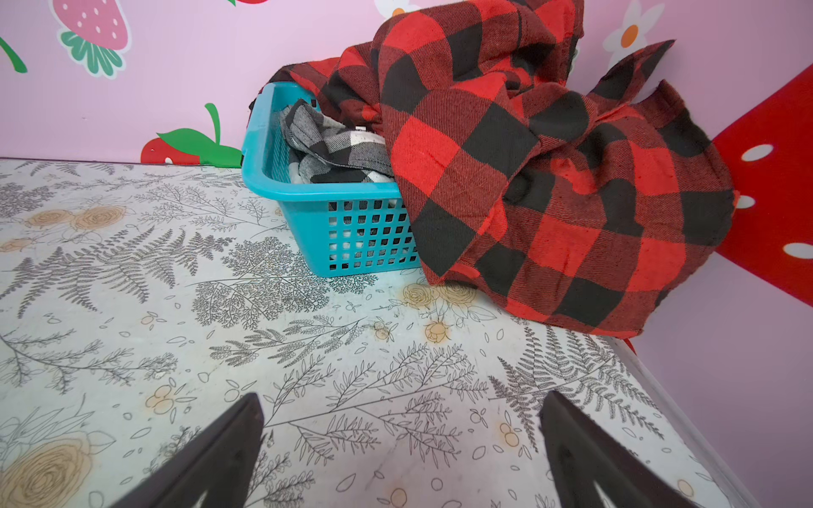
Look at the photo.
To bring the black-and-white shirt @ column 335, row 149 to the red-and-black shirt @ column 549, row 176, should the robot move it toward the left or the right side of the image?
right
Is the turquoise basket @ column 308, row 220 to the left of the robot's fingers?
yes
what vertical direction in the picture gets the gripper away from the red-and-black shirt @ column 549, row 176, down or up?
down
